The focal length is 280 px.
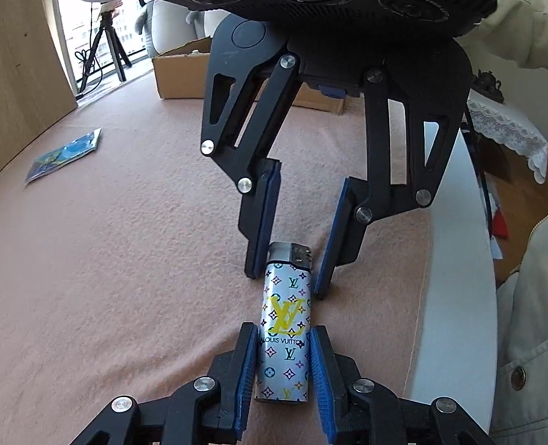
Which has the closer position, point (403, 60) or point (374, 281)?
point (403, 60)

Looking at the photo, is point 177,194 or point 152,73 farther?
point 152,73

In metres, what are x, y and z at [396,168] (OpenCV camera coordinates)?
(0.106, -0.050, 0.224)

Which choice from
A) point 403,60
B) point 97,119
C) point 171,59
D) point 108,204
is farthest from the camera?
point 97,119

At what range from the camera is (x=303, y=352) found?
0.354ft

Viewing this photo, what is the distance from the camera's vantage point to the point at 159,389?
10.9 centimetres

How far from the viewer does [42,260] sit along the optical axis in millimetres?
162

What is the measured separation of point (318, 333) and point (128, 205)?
17.3 cm

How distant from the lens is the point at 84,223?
0.186 m

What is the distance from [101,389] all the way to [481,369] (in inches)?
8.26

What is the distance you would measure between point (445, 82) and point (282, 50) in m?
0.062

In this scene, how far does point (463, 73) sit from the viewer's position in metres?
0.072

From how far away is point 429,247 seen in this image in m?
0.166

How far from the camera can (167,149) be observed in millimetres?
249

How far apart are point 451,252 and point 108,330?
0.737 ft

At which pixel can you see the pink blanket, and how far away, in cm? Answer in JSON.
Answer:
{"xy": [80, 289], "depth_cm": 14.6}

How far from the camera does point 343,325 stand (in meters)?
0.132

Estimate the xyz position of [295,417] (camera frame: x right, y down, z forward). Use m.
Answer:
(0.009, 0.086, 0.101)

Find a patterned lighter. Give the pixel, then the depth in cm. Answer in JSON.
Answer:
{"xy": [285, 335], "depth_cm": 11.2}
